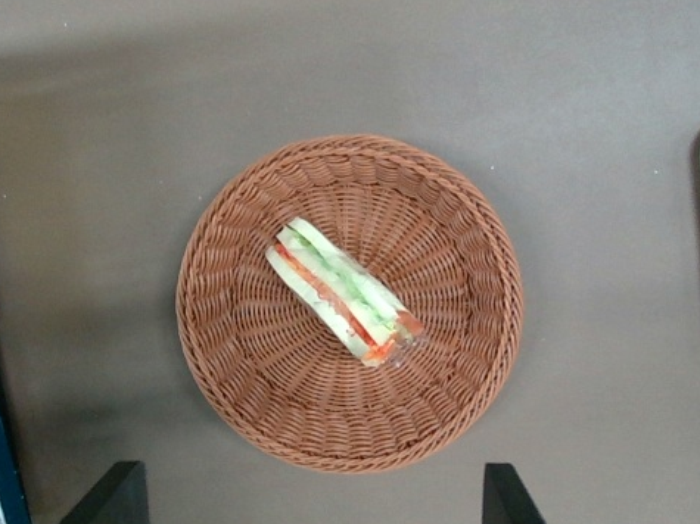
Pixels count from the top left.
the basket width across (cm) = 29.5
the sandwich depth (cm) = 45.8
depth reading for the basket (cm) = 51.8
